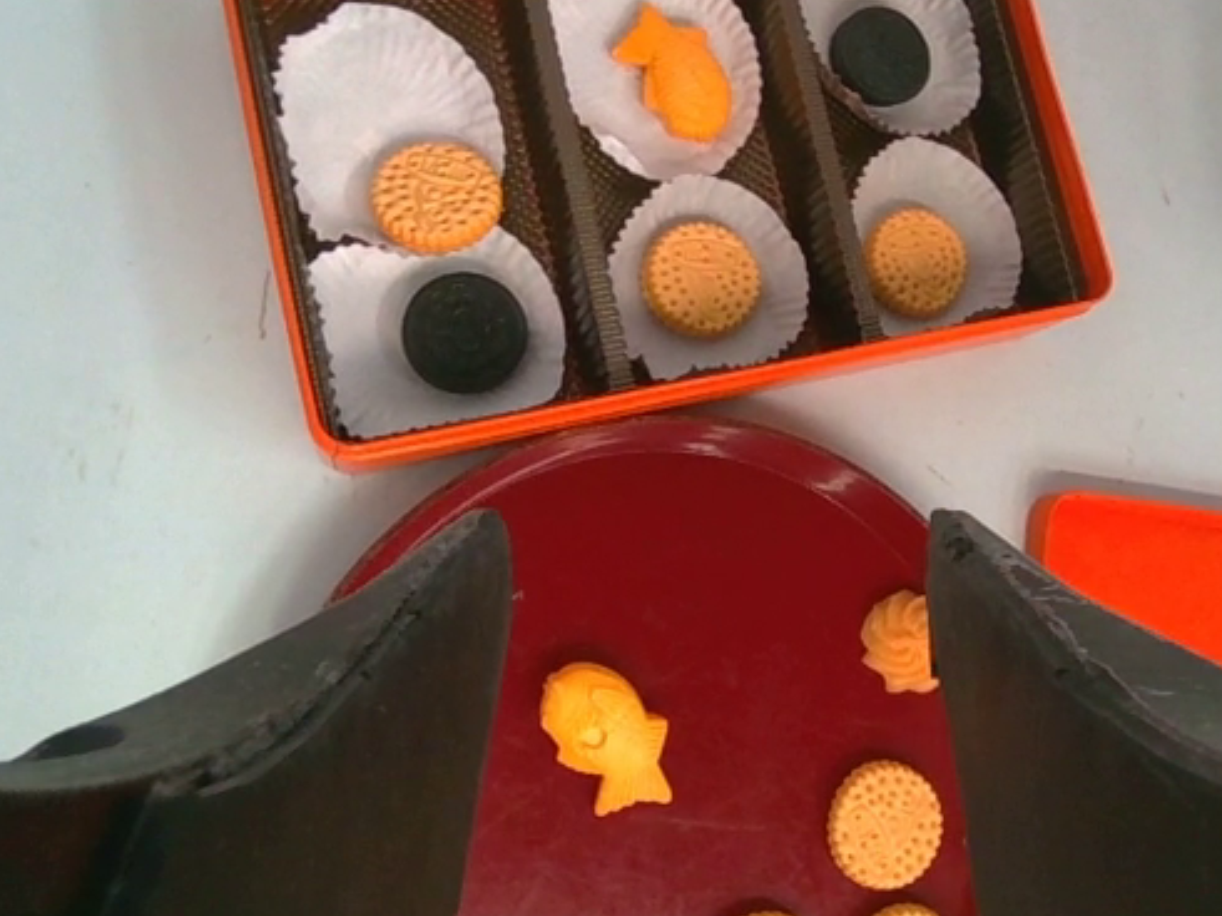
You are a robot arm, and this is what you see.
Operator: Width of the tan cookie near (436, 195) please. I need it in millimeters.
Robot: 48 millimeters
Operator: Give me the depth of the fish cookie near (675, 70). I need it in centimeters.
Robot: 44.2 centimeters
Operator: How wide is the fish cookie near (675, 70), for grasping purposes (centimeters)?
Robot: 3.3 centimeters
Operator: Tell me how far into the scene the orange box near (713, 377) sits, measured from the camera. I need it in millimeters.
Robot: 385 millimeters
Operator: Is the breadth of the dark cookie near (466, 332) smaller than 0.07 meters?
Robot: yes
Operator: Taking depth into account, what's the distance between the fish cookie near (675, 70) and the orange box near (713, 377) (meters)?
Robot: 0.141 meters
